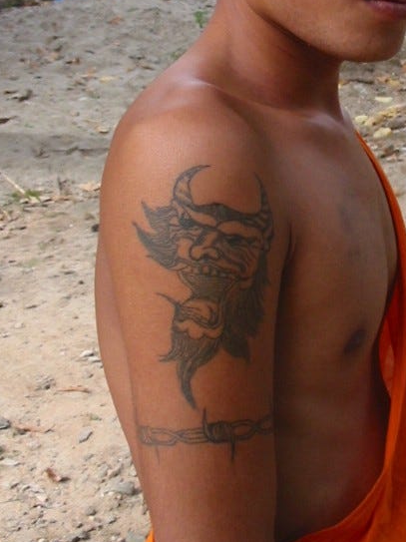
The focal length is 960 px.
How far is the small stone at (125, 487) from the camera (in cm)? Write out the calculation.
Endpoints: (109, 487), (138, 488)
Actual size ≈ 8.8 cm
Apparent size = √((138 − 109)² + (488 − 487)²) = 29 px
Distance from the camera = focal length × actual size ÷ apparent size = 960 × 8.8 ÷ 29 = 291.3 cm
